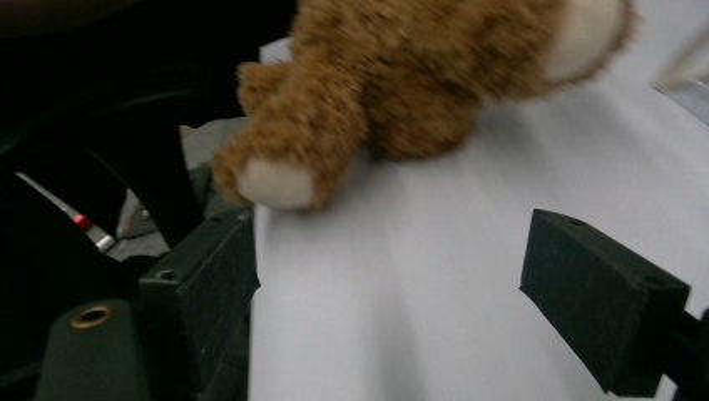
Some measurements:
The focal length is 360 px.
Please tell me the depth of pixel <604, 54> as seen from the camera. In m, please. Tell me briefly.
Estimated at 0.189 metres.

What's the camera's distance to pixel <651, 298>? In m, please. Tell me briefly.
0.062 metres, roughly.

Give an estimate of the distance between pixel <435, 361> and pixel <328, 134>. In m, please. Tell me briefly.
Somewhere around 0.131 metres.

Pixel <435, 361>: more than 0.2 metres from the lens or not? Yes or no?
No.

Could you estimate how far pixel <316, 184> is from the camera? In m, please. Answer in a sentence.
It's about 0.218 metres away.

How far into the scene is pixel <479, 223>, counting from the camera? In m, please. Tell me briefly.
Estimated at 0.219 metres.

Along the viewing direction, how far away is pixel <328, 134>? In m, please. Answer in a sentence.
It's 0.208 metres away.

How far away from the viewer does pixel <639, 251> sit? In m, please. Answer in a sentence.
I'd estimate 0.185 metres.

